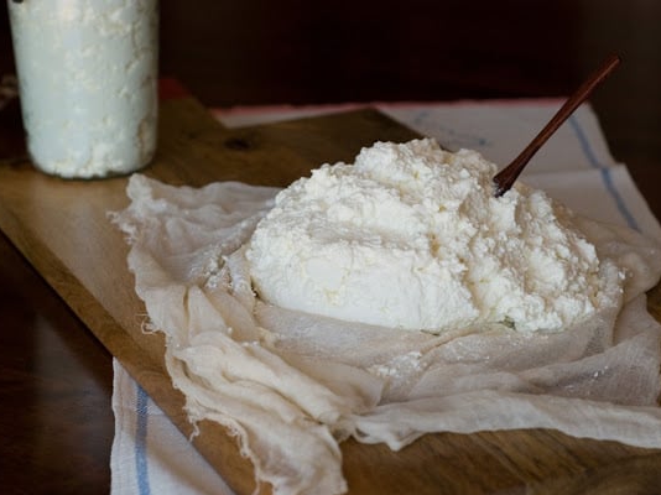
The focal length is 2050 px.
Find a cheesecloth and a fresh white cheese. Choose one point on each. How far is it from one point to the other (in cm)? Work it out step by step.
Cheesecloth: at (376, 363), depth ~ 101.8 cm
Fresh white cheese: at (425, 246), depth ~ 103.2 cm
Offset across the image ~ 6.3 cm
Depth offset = 103.2 - 101.8 = 1.4 cm
Distance = sqrt(offset across the image**2 + depth offset**2) = sqrt(6.3**2 + 1.4**2) = 6.5 cm
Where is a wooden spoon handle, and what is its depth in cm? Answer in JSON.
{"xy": [552, 126], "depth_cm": 108.0}
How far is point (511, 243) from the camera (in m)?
1.061
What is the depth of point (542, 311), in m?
1.048
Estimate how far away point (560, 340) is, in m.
1.043
